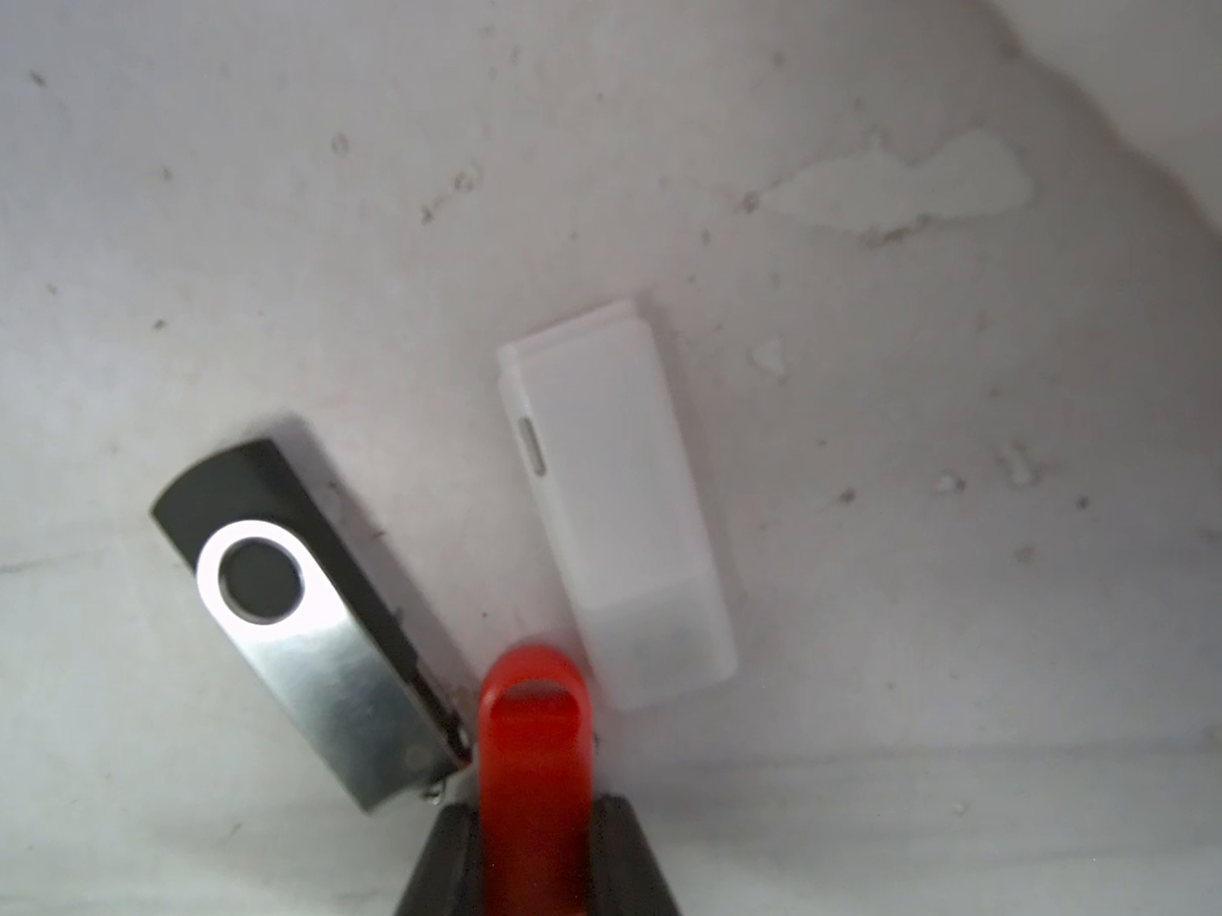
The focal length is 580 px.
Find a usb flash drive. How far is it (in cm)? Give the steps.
Pixel: (531, 757)
Edges: (483, 837), (588, 837)
Span in pixels = 588 - 483 = 105 px
Physical span: about 1.6 cm
Depth = focal length * physical span / span in pixels = 580 * 1.6 / 105 = 8.8 cm
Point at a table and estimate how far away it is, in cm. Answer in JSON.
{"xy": [877, 536], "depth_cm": 8.5}
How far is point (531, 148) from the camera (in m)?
0.073
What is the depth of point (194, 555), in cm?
7.7
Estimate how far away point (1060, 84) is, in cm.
7.0
